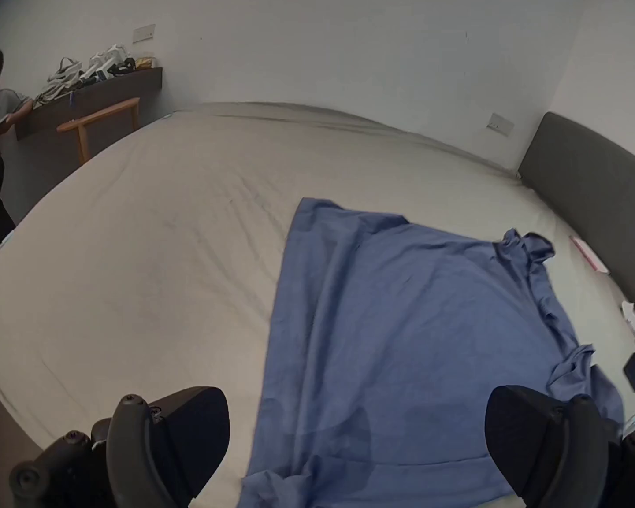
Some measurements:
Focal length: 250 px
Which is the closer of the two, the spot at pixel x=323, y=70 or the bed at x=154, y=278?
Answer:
bed at x=154, y=278
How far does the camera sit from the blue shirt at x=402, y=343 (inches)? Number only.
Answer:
10.7
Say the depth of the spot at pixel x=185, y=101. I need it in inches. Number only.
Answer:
46.6
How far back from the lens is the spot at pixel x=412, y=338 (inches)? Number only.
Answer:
11.0
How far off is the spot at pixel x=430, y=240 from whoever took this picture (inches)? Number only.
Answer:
17.5
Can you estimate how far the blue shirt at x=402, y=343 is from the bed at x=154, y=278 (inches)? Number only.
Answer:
13.0
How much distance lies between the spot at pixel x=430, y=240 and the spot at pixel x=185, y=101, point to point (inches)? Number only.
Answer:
59.9
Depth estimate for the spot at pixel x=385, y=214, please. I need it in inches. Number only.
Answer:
18.0
